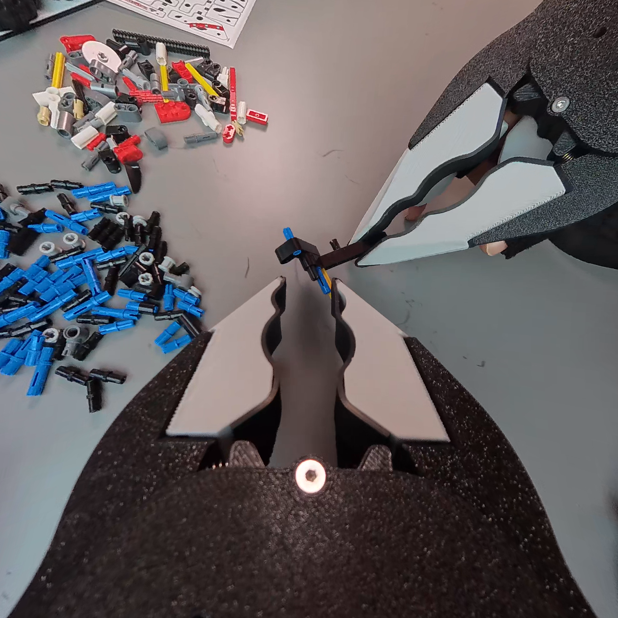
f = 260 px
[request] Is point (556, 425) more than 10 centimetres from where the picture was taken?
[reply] Yes.
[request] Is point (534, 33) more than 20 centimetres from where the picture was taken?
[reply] No.
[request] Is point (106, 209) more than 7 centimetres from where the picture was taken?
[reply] Yes.
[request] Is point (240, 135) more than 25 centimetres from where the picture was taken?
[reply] No.
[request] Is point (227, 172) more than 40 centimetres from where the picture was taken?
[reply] No.
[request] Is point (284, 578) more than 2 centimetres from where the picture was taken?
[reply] Yes.
